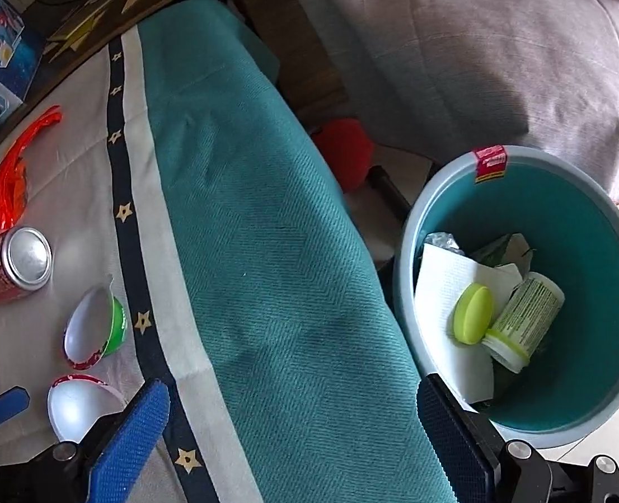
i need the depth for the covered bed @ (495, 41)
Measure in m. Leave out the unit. 0.243
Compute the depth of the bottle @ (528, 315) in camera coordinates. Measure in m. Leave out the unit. 0.265
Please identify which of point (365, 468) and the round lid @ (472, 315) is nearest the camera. point (365, 468)
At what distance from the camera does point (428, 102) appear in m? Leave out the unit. 0.323
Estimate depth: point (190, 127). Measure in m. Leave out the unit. 0.248
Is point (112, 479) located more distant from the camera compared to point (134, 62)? No.
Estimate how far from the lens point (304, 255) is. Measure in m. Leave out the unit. 0.190
